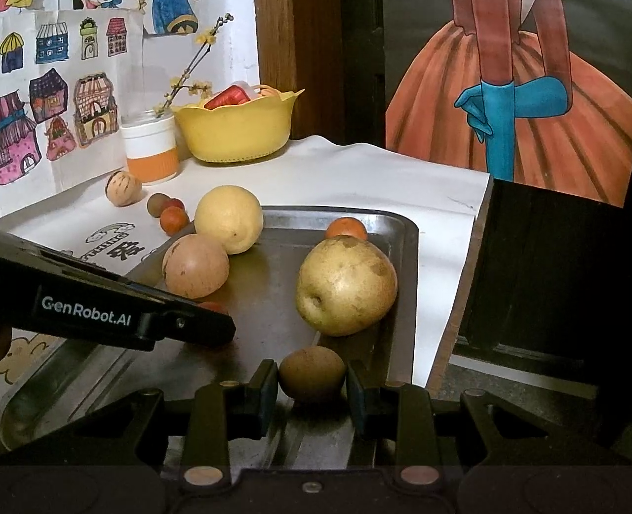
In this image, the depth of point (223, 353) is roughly 0.195 meters.
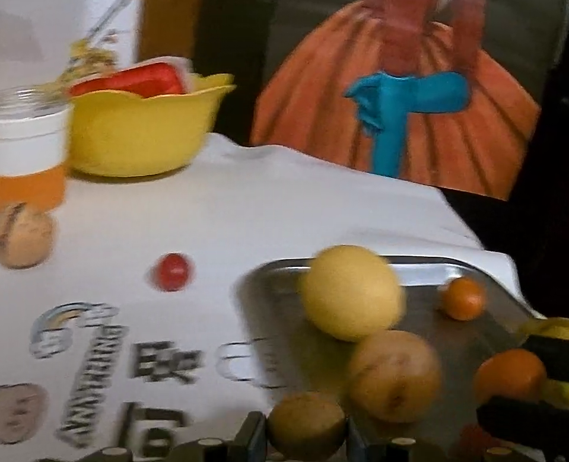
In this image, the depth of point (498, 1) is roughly 0.732 meters.
